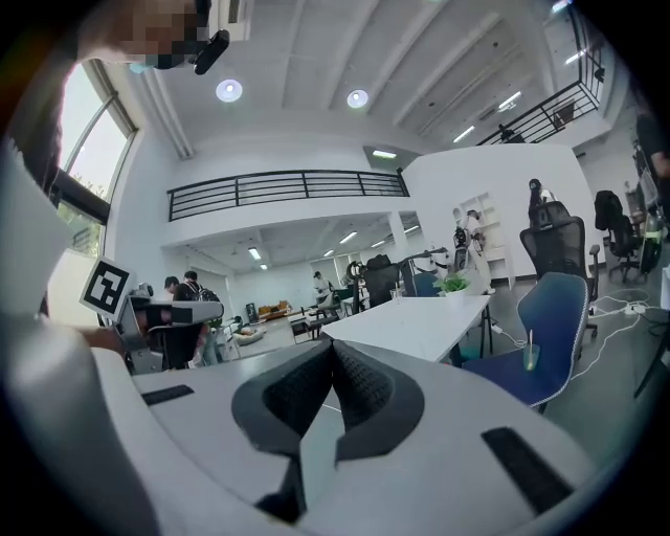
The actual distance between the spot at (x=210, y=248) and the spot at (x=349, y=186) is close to 4.12 metres.
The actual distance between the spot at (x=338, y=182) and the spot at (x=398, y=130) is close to 3.92 metres.
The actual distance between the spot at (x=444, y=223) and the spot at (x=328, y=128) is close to 4.07 metres.
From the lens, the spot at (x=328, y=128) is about 3.68 metres away.
